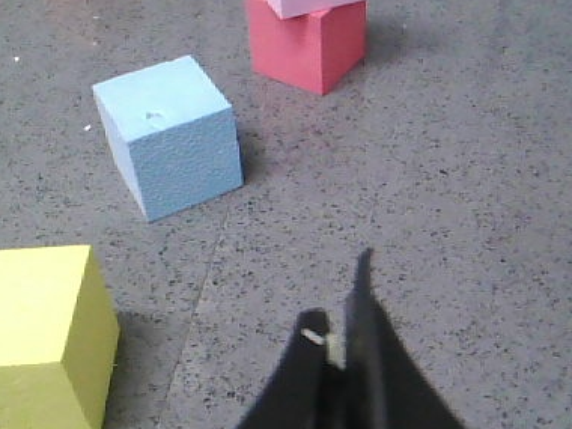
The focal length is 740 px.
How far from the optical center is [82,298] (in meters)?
0.316

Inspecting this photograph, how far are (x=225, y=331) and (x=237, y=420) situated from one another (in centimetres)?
4.9

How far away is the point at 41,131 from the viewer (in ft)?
1.616

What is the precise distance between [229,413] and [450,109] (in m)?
0.255

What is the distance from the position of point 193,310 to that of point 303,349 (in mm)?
287

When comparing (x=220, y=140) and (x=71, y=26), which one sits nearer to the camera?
(x=220, y=140)

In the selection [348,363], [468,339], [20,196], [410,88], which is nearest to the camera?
[348,363]

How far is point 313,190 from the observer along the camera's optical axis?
17.27 inches

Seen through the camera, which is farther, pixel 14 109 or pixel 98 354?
pixel 14 109

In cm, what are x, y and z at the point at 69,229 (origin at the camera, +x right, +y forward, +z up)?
(-12.1, 42.6, -0.8)

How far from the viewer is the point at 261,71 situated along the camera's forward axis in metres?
0.525

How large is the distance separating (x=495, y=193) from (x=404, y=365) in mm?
352

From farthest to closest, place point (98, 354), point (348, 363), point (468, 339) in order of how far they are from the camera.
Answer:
point (468, 339), point (98, 354), point (348, 363)

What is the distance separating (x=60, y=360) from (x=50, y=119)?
25.3 cm

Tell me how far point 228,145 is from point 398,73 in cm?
16.4

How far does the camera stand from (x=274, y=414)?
0.085m

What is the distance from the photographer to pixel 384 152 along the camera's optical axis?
459 millimetres

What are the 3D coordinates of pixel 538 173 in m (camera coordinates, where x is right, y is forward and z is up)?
(0.151, 0.437, 0.024)

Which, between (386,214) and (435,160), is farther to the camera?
(435,160)

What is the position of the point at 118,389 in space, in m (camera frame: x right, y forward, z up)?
(-0.076, 0.351, -0.079)

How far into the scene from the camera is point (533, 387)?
0.337 meters

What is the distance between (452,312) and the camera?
36.9 cm

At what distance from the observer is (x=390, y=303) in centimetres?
37.5
